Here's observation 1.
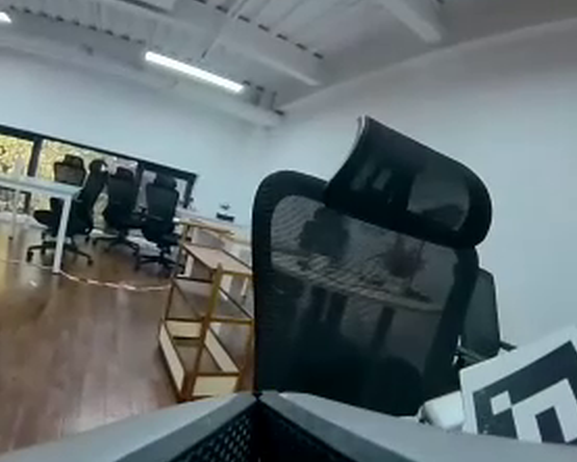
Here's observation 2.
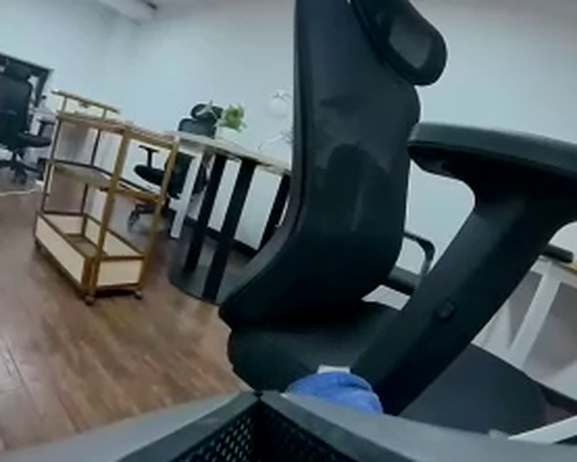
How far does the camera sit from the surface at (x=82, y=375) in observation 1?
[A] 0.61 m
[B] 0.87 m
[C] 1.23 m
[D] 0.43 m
[C] 1.23 m
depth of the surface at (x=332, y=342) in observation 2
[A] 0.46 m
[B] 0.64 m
[A] 0.46 m
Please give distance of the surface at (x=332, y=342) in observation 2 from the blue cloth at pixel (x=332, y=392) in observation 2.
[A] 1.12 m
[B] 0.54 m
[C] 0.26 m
[C] 0.26 m
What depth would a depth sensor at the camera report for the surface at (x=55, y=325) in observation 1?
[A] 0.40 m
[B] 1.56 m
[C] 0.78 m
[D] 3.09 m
[B] 1.56 m
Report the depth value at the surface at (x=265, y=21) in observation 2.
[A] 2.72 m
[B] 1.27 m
[A] 2.72 m
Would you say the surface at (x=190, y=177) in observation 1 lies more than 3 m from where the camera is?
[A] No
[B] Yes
[B] Yes
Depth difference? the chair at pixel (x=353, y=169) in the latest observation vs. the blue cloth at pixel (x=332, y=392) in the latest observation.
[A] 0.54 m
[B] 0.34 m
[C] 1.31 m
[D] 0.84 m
[B] 0.34 m
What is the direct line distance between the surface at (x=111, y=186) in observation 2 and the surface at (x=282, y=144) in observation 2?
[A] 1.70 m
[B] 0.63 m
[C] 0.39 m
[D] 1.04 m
[A] 1.70 m
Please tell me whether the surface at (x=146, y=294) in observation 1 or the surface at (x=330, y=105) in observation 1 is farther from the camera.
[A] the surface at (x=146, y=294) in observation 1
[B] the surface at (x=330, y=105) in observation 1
[B] the surface at (x=330, y=105) in observation 1
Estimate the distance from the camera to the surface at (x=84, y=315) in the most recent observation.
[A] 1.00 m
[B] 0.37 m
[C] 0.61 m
[A] 1.00 m
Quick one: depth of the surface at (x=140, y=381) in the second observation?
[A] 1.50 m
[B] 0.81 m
[B] 0.81 m
